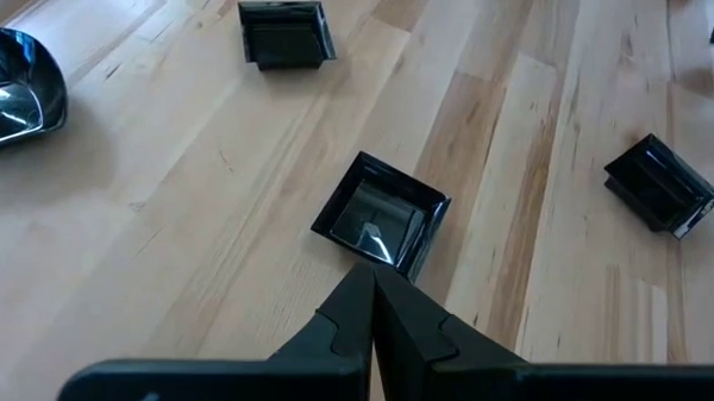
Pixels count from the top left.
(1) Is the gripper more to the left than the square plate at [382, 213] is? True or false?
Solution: true
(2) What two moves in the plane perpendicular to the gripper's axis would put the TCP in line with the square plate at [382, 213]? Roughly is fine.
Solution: right 0.01 meters, down 0.02 meters
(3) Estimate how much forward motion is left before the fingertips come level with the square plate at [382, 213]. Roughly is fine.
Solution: 0.12 meters
